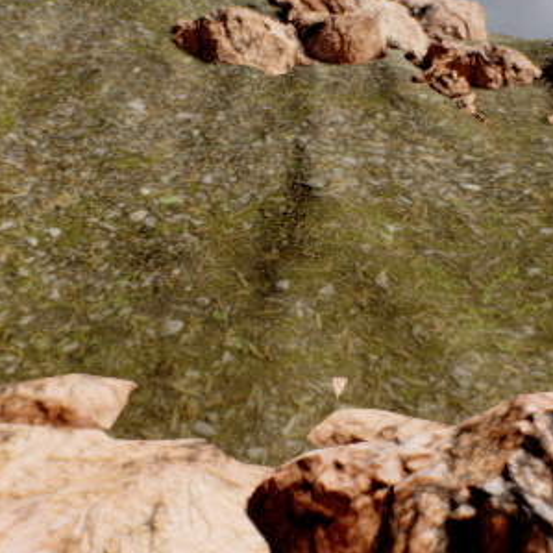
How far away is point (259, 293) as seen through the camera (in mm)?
35064

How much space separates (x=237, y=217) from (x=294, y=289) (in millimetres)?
10005

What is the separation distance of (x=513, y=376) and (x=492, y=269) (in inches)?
364

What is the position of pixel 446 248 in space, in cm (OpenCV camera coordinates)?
(1097, -184, 3664)

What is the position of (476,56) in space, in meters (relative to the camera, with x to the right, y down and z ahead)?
(22.22, -24.43, 61.07)

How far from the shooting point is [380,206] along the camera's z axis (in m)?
40.8

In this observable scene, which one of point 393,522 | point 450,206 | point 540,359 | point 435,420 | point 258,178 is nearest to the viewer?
point 393,522

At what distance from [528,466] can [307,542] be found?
23.6 ft

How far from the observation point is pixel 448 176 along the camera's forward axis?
44751 mm

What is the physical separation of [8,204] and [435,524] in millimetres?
39801

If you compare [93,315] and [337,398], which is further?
[93,315]

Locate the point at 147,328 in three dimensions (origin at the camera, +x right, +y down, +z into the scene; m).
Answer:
(-6.93, 2.68, 34.75)

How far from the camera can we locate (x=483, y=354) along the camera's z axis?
28.6 m

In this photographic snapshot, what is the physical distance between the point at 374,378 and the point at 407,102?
113 feet

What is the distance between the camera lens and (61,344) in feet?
115

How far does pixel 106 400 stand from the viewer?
29.5 metres

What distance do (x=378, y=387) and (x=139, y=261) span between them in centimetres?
1918

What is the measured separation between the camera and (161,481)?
2059 centimetres

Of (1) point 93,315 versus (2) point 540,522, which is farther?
(1) point 93,315

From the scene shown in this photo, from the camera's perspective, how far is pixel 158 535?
60.9 ft

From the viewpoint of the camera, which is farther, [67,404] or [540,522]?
[67,404]

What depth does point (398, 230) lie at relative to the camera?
3854 cm

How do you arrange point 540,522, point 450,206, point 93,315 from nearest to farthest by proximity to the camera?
point 540,522 < point 93,315 < point 450,206
